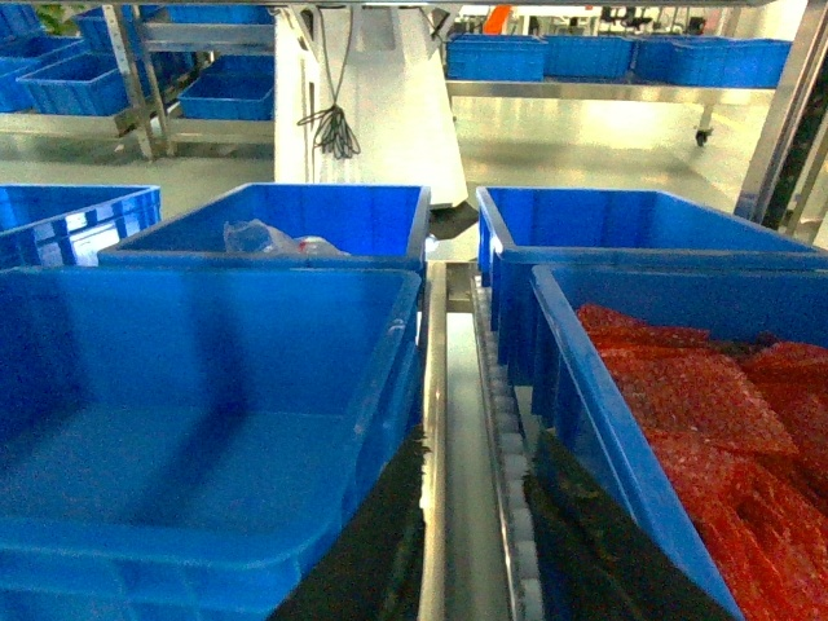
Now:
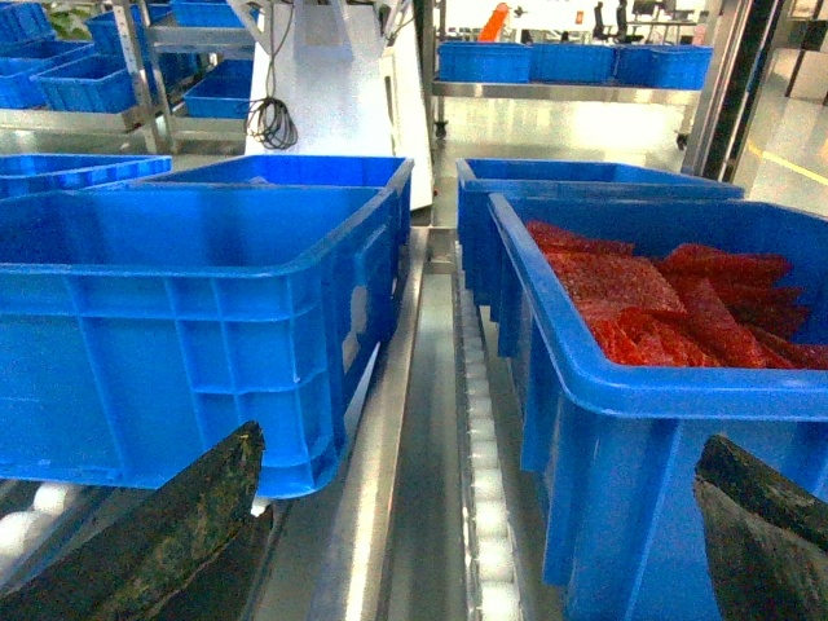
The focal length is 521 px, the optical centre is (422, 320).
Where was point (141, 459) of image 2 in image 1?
out of view
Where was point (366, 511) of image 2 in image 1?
out of view
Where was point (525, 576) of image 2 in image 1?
out of view
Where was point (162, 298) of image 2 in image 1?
[106, 575]
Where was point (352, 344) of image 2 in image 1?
hidden
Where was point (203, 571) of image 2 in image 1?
on the gripper
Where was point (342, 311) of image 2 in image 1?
hidden
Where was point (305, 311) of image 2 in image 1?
hidden
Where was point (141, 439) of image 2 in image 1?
out of view
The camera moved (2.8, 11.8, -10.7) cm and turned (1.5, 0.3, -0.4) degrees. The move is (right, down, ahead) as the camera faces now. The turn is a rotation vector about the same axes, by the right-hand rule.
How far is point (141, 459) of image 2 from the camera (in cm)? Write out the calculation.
In image 1: out of view, so can't triangulate
Depth by eye ≈ 36.3 cm
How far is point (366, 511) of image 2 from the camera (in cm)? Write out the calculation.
In image 1: out of view, so can't triangulate
Depth by eye ≈ 34.7 cm
